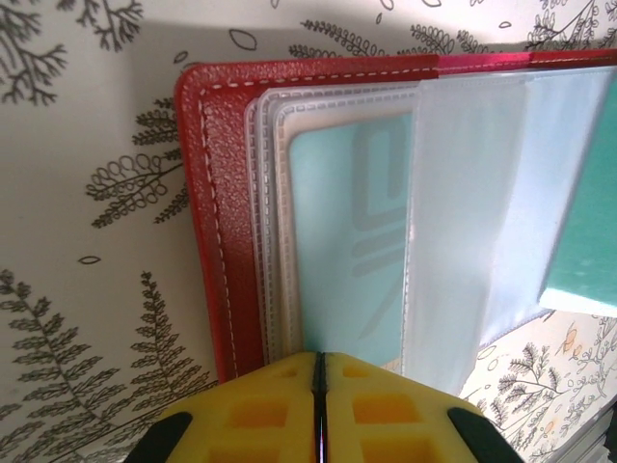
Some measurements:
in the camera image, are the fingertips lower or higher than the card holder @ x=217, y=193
The fingertips are lower in the camera image.
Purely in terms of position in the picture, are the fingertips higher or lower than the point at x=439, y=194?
In the picture, the fingertips appear lower than the point at x=439, y=194.
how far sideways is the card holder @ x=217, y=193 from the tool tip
Approximately 0.8 in to the left.
